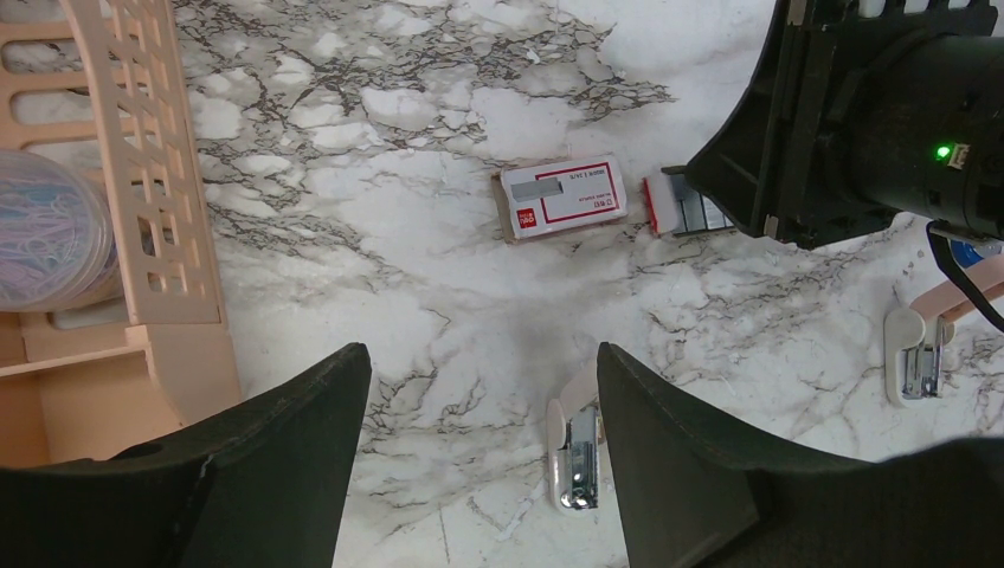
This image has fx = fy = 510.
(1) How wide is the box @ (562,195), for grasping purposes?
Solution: About 3.6 cm.
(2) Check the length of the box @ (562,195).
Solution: About 7.1 cm.
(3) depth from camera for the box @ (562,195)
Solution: About 27.7 cm.
